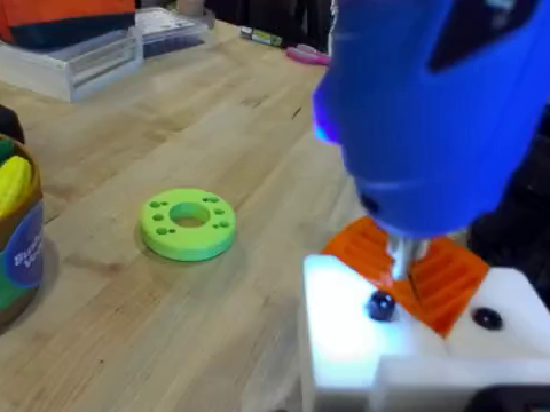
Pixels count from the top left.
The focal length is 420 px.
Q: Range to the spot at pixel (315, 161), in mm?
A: 554
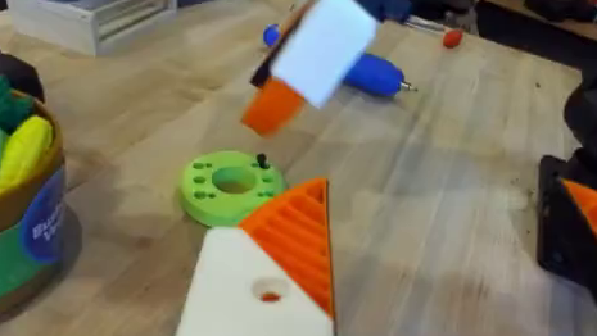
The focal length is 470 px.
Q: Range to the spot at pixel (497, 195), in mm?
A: 480
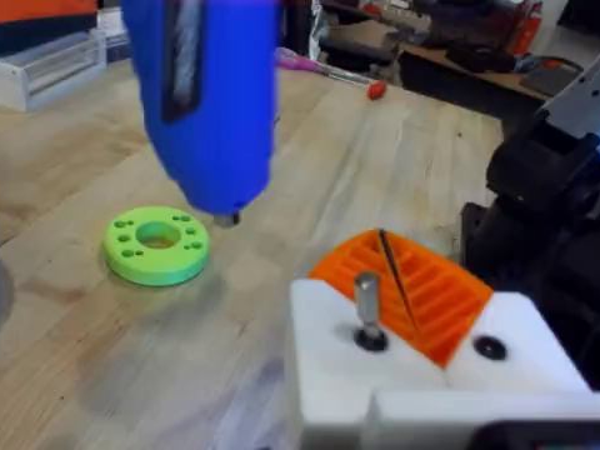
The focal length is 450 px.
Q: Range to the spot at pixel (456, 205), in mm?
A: 589
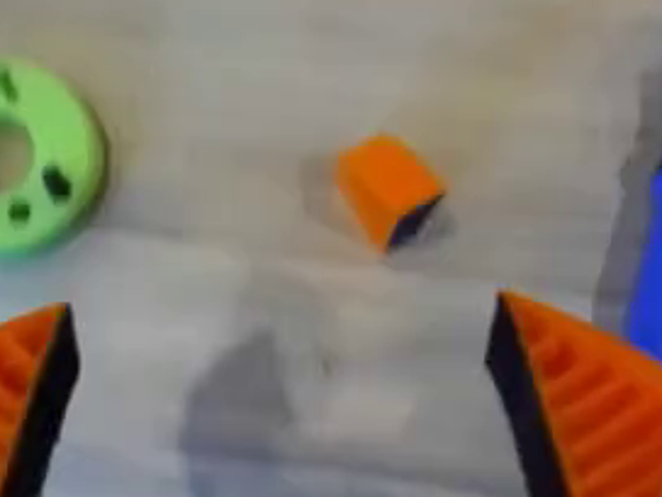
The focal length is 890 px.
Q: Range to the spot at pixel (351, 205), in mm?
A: 382
